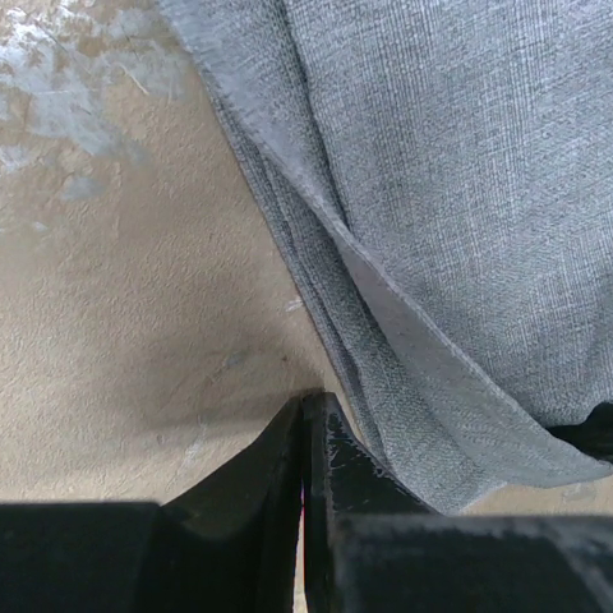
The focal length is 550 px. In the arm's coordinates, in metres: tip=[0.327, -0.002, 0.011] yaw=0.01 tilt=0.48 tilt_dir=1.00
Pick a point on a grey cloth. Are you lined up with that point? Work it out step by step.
Grey cloth: at (561, 178)
Going straight down, the gripper lands at: (312, 404)
Offset right in the image ≈ 0.064 m
Offset up in the image ≈ 0.058 m
Image right, in the arm's axes = (cos(yaw), sin(yaw)) = (cos(0.01), sin(0.01)) = (1.000, 0.010)
Image up, in the arm's axes = (-sin(yaw), cos(yaw)) = (-0.010, 1.000)
Move = offset right × image right + offset up × image up = 0.064 × (1.000, 0.010) + 0.058 × (-0.010, 1.000) = (0.063, 0.059) m
New position = tip + move = (0.327, -0.002) + (0.063, 0.059) = (0.390, 0.057) m
Length of the move = √(0.063² + 0.059²) = 0.086 m
Lined up (within 0.02 m)? 0.086 ≥ 0.02, so no
